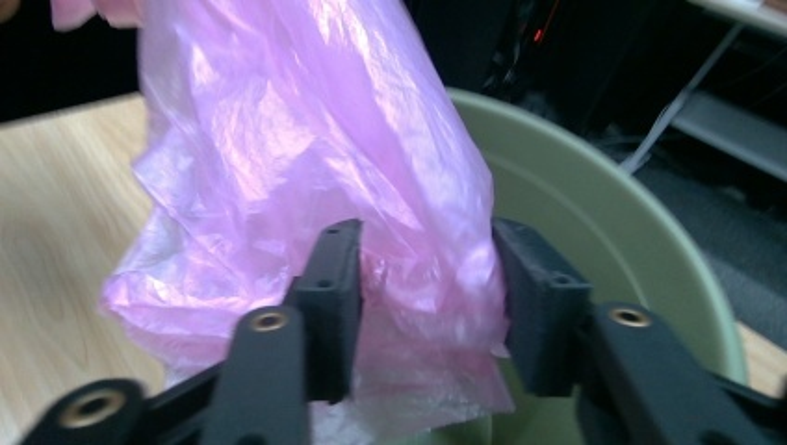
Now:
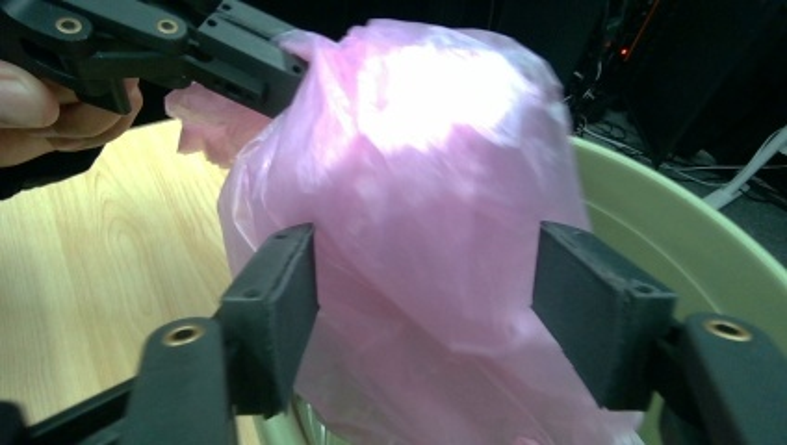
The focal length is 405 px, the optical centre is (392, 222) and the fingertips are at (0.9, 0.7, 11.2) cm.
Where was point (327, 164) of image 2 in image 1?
[205, 83]
